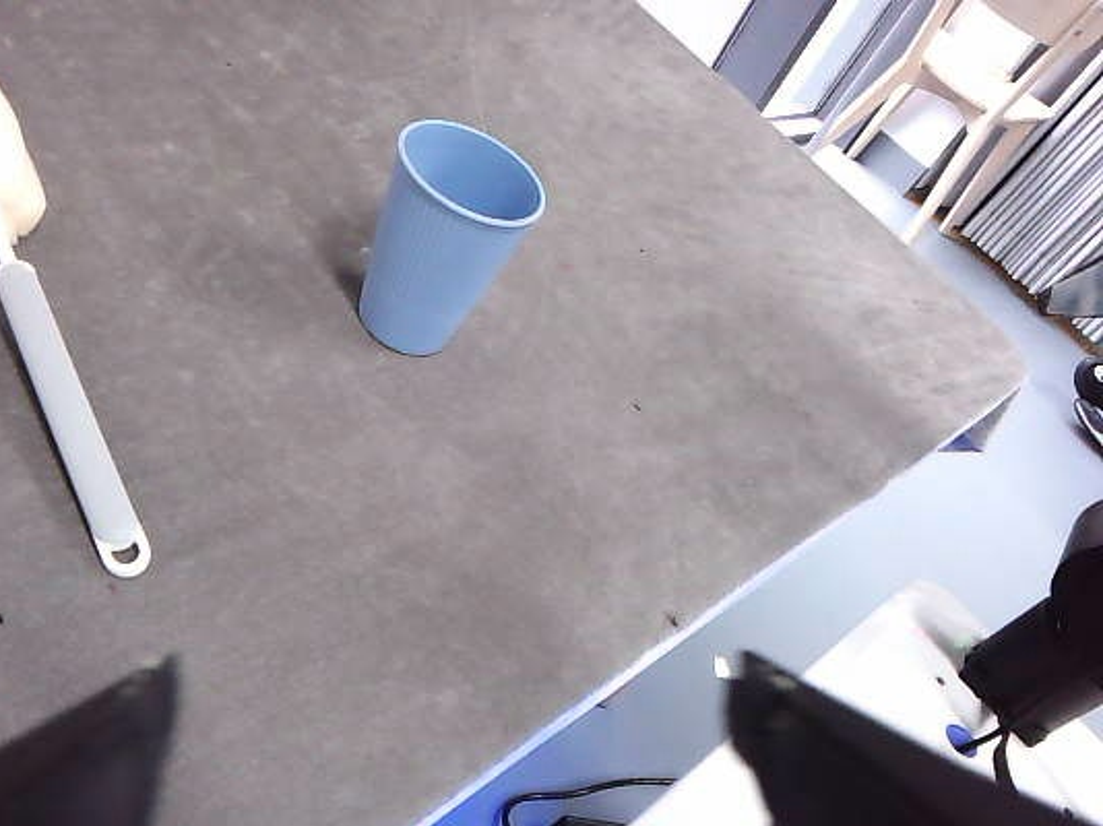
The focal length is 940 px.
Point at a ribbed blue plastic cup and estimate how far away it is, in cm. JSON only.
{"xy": [438, 269], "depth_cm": 48.6}
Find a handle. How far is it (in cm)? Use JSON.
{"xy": [100, 490], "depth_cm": 39.5}
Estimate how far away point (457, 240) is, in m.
0.468
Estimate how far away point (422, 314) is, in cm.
51.7
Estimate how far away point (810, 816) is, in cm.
11.1
